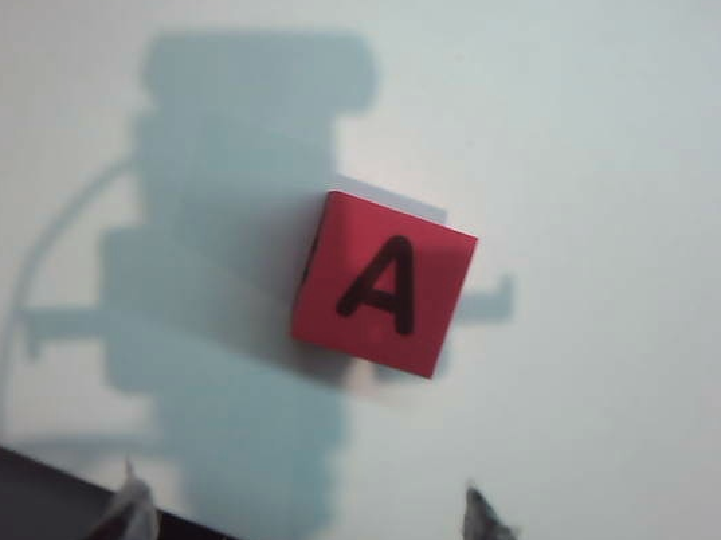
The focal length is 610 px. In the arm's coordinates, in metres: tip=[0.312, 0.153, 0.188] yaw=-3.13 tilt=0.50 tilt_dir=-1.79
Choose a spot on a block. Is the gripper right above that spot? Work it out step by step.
Block: pixel (386, 273)
Going straight down, the gripper lands at: (301, 329)
Gap right in the image ≈ 0.027 m
Gap up in the image ≈ 0.028 m
Image right, in the arm's axes = (cos(yaw), sin(yaw)) = (cos(-3.13), sin(-3.13)) = (-1.000, -0.012)
Image up, in the arm's axes = (-sin(yaw), cos(yaw)) = (0.012, -1.000)
Move = gap right × image right + gap up × image up = 0.027 × (-1.000, -0.012) + 0.028 × (0.012, -1.000) = (-0.027, -0.028) m
Goal = tip + move = (0.312, 0.153) + (-0.027, -0.028) = (0.285, 0.125) m
Length of the move = √((-0.027)² + (-0.028)²) = 0.039 m
Lined up (within 0.02 m)? 0.039 ≥ 0.02, so no
